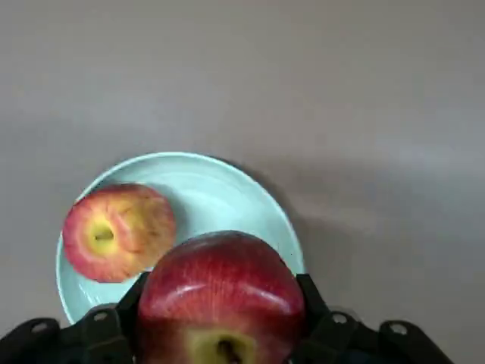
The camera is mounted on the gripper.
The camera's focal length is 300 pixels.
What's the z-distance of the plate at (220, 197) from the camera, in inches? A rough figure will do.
9
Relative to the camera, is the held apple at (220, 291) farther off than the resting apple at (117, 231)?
no
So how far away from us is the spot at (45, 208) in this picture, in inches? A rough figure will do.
10
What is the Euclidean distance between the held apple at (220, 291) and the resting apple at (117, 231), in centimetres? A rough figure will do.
12
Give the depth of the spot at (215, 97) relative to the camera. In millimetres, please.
241
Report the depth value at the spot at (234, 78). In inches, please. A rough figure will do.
9
